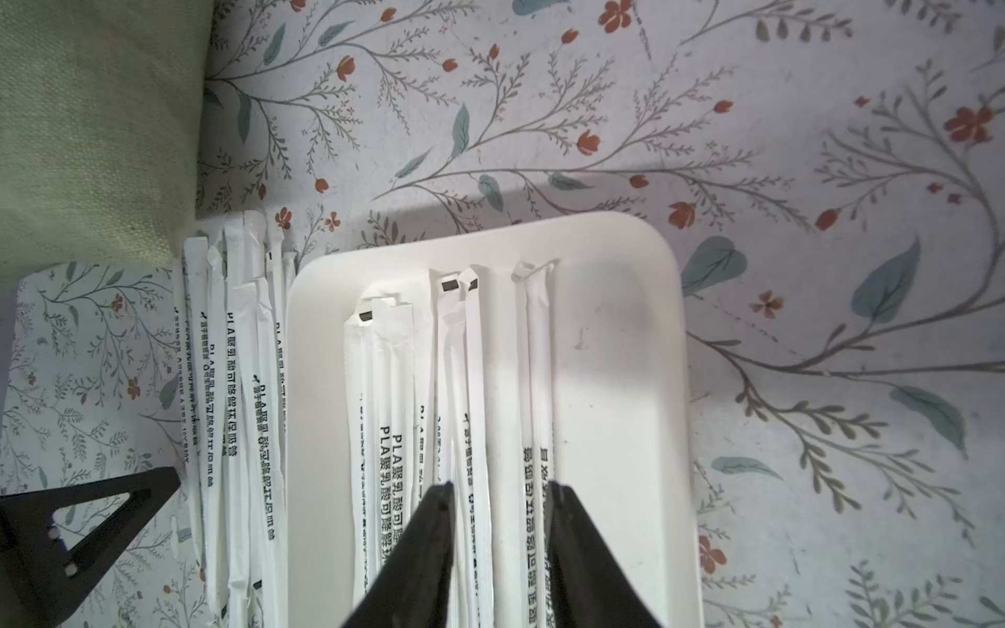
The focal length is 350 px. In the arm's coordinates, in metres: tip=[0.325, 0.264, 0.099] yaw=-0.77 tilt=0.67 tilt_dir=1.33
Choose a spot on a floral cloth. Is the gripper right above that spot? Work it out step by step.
Floral cloth: at (790, 129)
Where the gripper would land: (562, 436)
Offset right in the picture ≈ 0.099 m
Offset up in the picture ≈ 0.126 m
Picture right, in the arm's axes = (cos(yaw), sin(yaw)) = (cos(-0.77), sin(-0.77)) = (0.718, -0.696)
Picture up, in the arm's axes = (-sin(yaw), cos(yaw)) = (0.696, 0.718)
Move = offset right * picture right + offset up * picture up = 0.099 * (0.718, -0.696) + 0.126 * (0.696, 0.718) = (0.159, 0.022) m
Goal = tip + move = (0.325, 0.264) + (0.159, 0.022) = (0.484, 0.286) m
Length of the move = sqrt(0.159^2 + 0.022^2) = 0.161 m
Lined up (within 0.02 m)? 0.161 >= 0.02, so no
